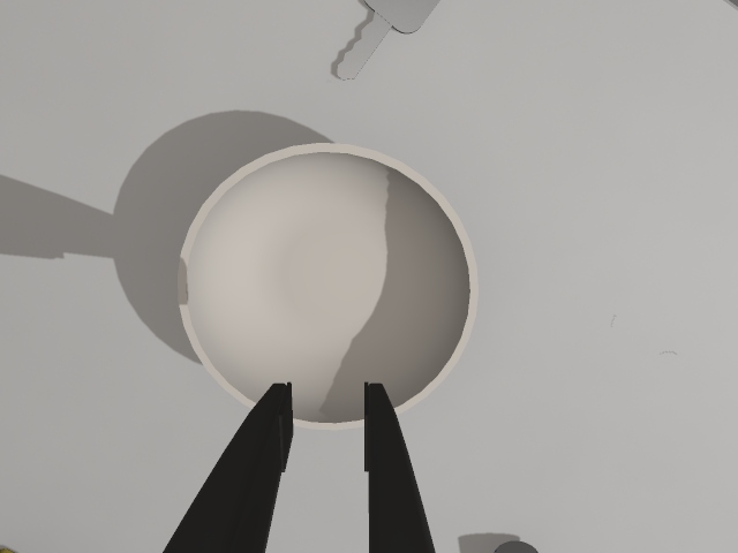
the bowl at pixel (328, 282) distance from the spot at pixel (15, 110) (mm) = 135
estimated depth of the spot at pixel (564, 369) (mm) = 243
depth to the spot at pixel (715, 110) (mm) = 214
